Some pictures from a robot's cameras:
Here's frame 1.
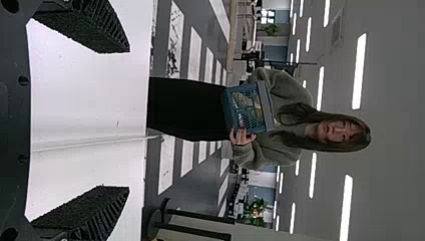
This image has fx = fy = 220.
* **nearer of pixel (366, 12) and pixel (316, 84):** Pixel (366, 12).
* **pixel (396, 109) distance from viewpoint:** 2.64 m.
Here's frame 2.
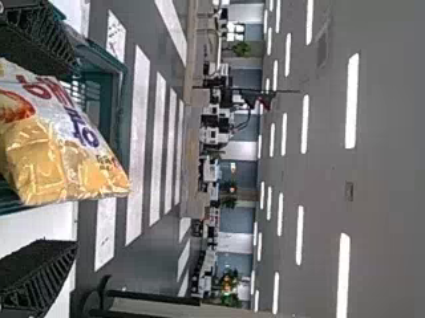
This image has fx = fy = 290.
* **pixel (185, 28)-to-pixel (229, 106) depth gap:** 4.14 m.
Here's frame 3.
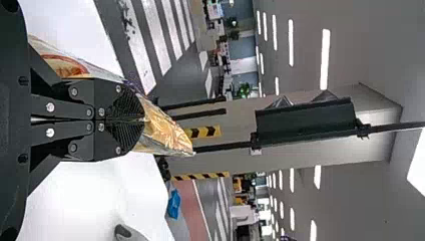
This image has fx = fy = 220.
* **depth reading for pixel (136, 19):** 2.48 m.
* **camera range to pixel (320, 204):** 5.24 m.
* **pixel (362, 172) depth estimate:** 3.27 m.
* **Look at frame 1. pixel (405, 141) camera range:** 2.42 m.
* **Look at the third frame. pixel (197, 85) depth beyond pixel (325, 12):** 1.88 m.
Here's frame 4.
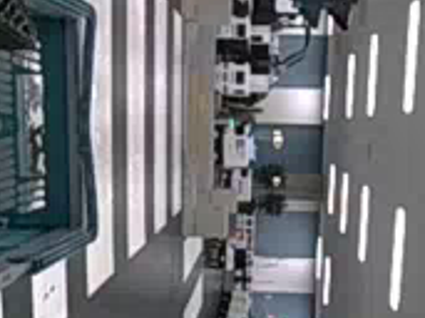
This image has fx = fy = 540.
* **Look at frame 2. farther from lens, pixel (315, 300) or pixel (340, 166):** Pixel (315, 300).
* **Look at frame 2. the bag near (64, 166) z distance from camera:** 0.25 m.
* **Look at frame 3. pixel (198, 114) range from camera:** 2.43 m.
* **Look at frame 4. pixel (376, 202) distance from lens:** 7.77 m.
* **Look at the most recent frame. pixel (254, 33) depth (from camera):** 9.88 m.
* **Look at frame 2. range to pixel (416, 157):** 2.69 m.
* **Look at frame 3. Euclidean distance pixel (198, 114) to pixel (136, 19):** 1.32 m.
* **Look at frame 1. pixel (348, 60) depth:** 4.27 m.
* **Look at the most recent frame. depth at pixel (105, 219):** 3.55 m.
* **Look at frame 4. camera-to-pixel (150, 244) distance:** 4.92 m.
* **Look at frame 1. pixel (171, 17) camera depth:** 2.50 m.
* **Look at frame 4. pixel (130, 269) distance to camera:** 4.19 m.
